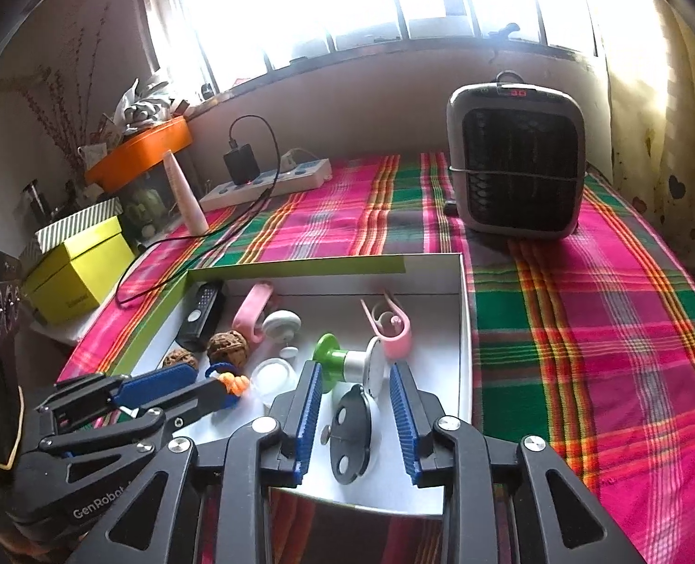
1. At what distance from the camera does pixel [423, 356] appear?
0.158 m
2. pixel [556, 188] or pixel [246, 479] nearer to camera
Pixel [246, 479]
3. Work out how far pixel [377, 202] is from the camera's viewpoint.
0.333 m
